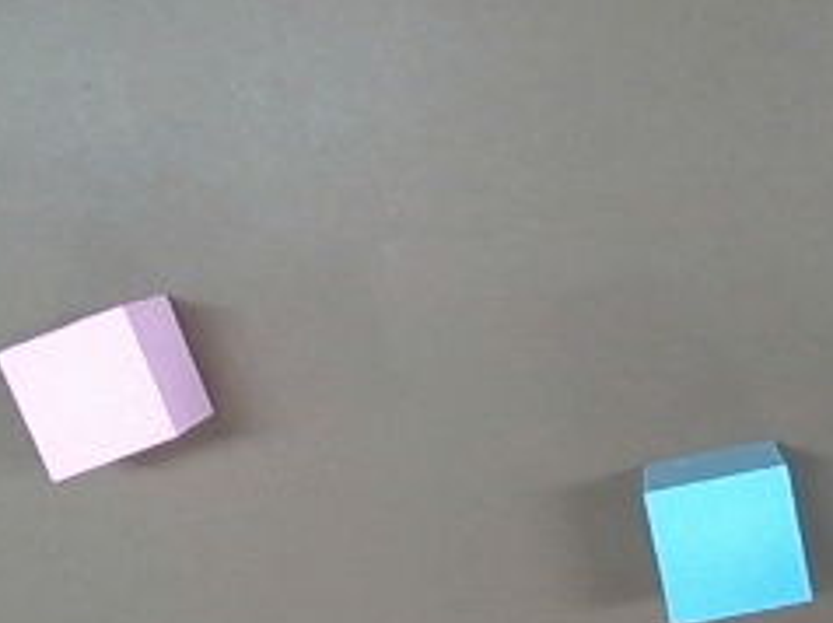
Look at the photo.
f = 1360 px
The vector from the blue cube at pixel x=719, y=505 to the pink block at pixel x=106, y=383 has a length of 261 millimeters.
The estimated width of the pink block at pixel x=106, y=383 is 78 millimeters.
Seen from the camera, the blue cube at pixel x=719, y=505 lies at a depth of 562 millimeters.
